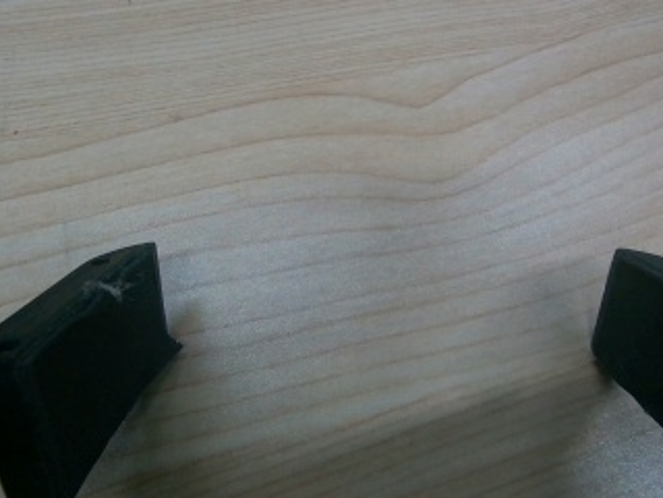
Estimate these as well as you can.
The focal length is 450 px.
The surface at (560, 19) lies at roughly 14 cm from the camera.
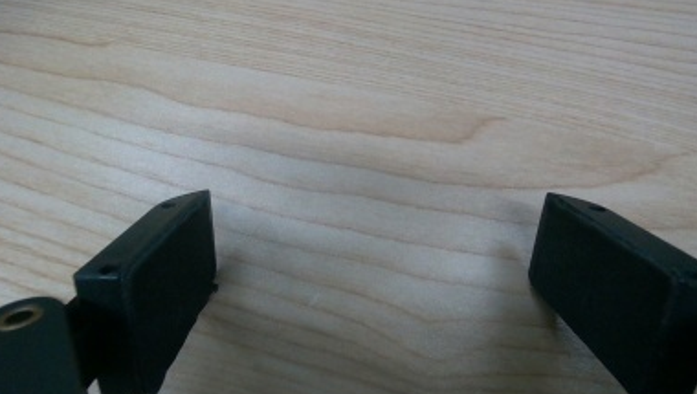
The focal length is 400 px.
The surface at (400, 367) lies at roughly 9 cm from the camera.
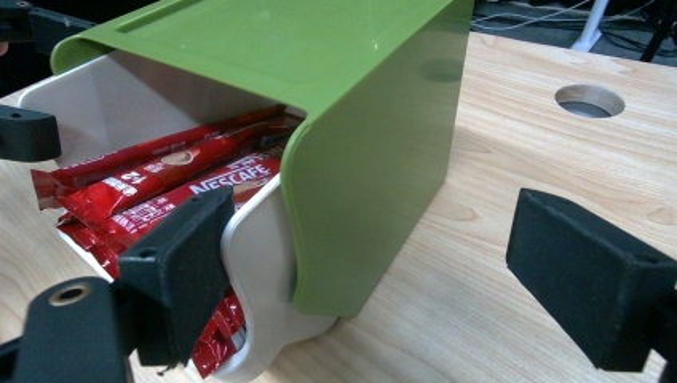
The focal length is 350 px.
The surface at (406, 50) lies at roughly 12 cm from the camera.
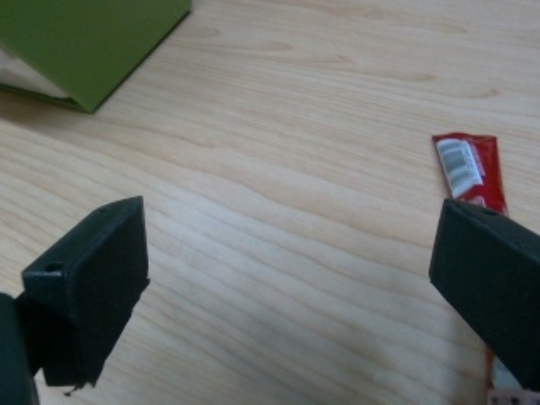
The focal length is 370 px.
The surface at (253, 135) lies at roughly 18 cm from the camera.
